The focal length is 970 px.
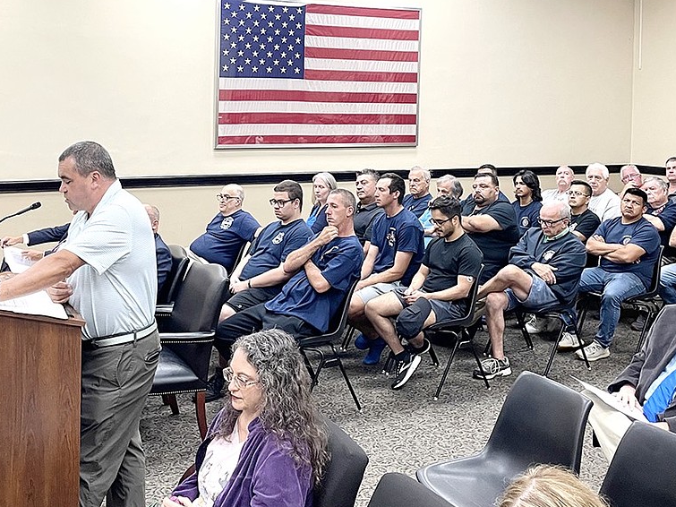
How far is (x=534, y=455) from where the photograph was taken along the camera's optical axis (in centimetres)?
331

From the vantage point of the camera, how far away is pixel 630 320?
7664 mm

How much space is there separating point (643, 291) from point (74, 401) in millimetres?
4535

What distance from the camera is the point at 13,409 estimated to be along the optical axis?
2.98 m

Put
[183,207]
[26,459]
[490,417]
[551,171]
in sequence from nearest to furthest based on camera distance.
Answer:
1. [26,459]
2. [490,417]
3. [183,207]
4. [551,171]

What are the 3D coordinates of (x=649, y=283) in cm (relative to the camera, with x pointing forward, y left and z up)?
(661, -213, -20)

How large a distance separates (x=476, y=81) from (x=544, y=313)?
3.94 metres

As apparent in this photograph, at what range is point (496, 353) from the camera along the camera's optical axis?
607 cm

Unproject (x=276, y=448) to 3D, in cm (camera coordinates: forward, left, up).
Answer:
(267, 17, -54)

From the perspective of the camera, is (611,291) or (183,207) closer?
(611,291)

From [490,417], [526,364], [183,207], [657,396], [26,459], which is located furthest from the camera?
[183,207]

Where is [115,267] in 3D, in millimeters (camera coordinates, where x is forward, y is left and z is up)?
(3255, 752, -47)

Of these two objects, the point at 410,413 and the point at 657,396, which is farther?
the point at 410,413

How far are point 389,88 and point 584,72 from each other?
2.38 meters

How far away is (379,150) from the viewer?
29.8 feet

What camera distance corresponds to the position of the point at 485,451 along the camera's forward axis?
350 cm

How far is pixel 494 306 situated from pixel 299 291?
138 cm

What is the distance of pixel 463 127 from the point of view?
31.2ft

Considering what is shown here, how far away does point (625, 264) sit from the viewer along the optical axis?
6668 mm

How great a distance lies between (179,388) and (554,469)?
9.36 feet

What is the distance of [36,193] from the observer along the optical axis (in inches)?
300

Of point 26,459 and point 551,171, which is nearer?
point 26,459

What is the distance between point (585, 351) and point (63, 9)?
15.5 feet
